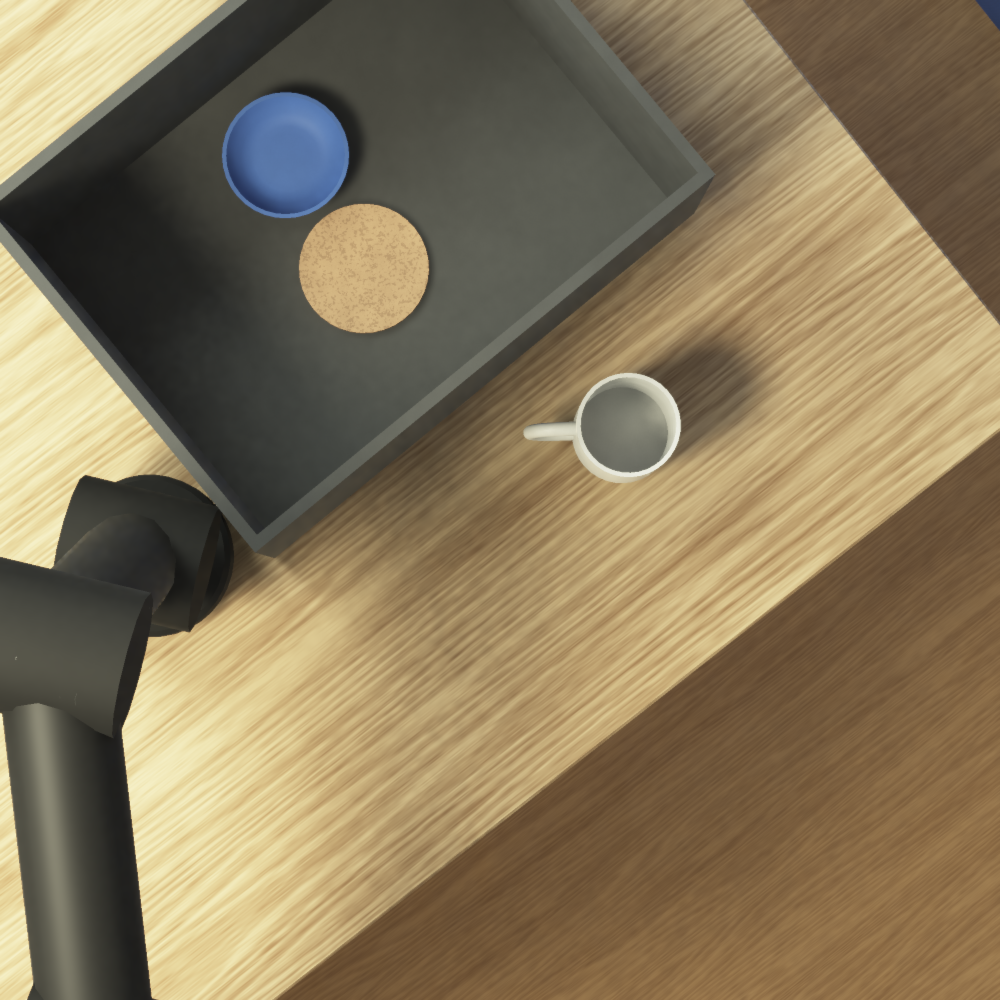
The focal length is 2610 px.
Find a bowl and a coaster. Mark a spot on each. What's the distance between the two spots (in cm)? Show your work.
Bowl: at (285, 155), depth ≈ 191.7 cm
Coaster: at (363, 268), depth ≈ 191.4 cm
Gap in the image plane ≈ 10.1 cm
Depth gap = 191.7 − 191.4 = 0.3 cm
Straight-line distance = √(gap in the image plane² + depth gap²) = √(10.1² + 0.3²) = 10.1 cm
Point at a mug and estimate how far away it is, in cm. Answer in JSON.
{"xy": [619, 428], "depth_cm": 191.3}
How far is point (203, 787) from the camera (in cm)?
190.3
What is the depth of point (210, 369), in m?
1.913
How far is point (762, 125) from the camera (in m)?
1.928
